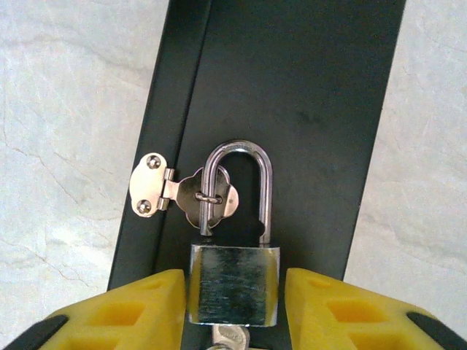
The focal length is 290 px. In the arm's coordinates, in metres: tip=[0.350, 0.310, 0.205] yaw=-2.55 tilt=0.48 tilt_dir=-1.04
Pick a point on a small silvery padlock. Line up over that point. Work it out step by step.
Small silvery padlock: at (233, 284)
Going straight down, the gripper lands at: (234, 284)
Offset right in the image ≈ -0.001 m
Offset up in the image ≈ 0.003 m
Image right, in the arm's axes = (cos(yaw), sin(yaw)) = (cos(-2.55), sin(-2.55)) = (-0.830, -0.558)
Image up, in the arm's axes = (-sin(yaw), cos(yaw)) = (0.558, -0.830)
Move = offset right × image right + offset up × image up = -0.001 × (-0.830, -0.558) + 0.003 × (0.558, -0.830) = (0.003, -0.002) m
New position = tip + move = (0.350, 0.310) + (0.003, -0.002) = (0.353, 0.308) m
Distance to move = √(0.003² + (-0.002)²) = 0.004 m
Lined up already (within 0.02 m)? 0.004 < 0.02, so yes
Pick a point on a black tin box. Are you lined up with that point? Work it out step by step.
Black tin box: at (314, 109)
Going straight down, the gripper lands at: (234, 284)
Offset right in the image ≈ 0.032 m
Offset up in the image ≈ 0.063 m
Image right, in the arm's axes = (cos(yaw), sin(yaw)) = (cos(-2.55), sin(-2.55)) = (-0.830, -0.558)
Image up, in the arm's axes = (-sin(yaw), cos(yaw)) = (0.558, -0.830)
Move = offset right × image right + offset up × image up = 0.032 × (-0.830, -0.558) + 0.063 × (0.558, -0.830) = (0.009, -0.070) m
New position = tip + move = (0.350, 0.310) + (0.009, -0.070) = (0.359, 0.240) m
Distance to move = √(0.009² + (-0.070)²) = 0.071 m
Lined up (within 0.02 m)? 0.071 ≥ 0.02, so no
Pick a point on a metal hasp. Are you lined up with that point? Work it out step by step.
Metal hasp: at (182, 192)
Going straight down, the gripper lands at: (234, 284)
Offset right in the image ≈ -0.019 m
Offset up in the image ≈ 0.029 m
Image right, in the arm's axes = (cos(yaw), sin(yaw)) = (cos(-2.55), sin(-2.55)) = (-0.830, -0.558)
Image up, in the arm's axes = (-sin(yaw), cos(yaw)) = (0.558, -0.830)
Move = offset right × image right + offset up × image up = -0.019 × (-0.830, -0.558) + 0.029 × (0.558, -0.830) = (0.032, -0.013) m
New position = tip + move = (0.350, 0.310) + (0.032, -0.013) = (0.382, 0.297) m
Distance to move = √(0.032² + (-0.013)²) = 0.035 m
Lined up (within 0.02 m)? 0.035 ≥ 0.02, so no
